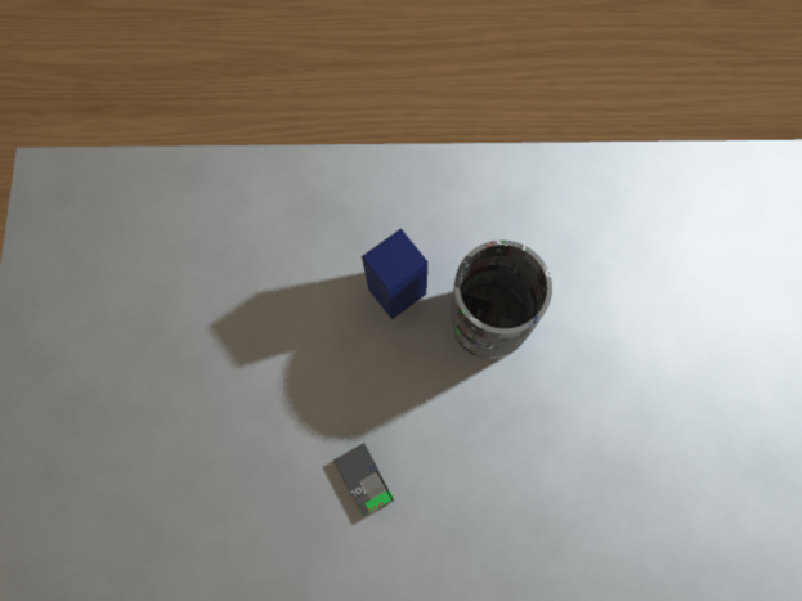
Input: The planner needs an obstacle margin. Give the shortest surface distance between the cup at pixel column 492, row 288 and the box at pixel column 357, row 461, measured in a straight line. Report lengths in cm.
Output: 13
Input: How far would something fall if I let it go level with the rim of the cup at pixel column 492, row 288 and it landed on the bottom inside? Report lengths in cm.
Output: 11
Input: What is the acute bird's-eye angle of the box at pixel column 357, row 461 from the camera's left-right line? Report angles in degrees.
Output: 61
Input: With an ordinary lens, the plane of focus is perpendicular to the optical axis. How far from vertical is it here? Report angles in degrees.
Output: 74
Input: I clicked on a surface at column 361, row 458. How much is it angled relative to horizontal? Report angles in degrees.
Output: 0
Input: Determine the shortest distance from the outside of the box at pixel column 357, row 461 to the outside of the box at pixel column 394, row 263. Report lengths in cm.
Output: 12
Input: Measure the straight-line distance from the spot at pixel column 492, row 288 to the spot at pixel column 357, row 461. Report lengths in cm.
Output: 21
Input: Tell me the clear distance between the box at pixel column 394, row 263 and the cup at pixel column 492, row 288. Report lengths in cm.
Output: 3
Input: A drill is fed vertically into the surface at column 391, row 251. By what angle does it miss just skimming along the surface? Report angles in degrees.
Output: 90
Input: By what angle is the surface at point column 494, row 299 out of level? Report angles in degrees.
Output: 0
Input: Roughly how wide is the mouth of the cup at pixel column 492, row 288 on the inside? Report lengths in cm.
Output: 7
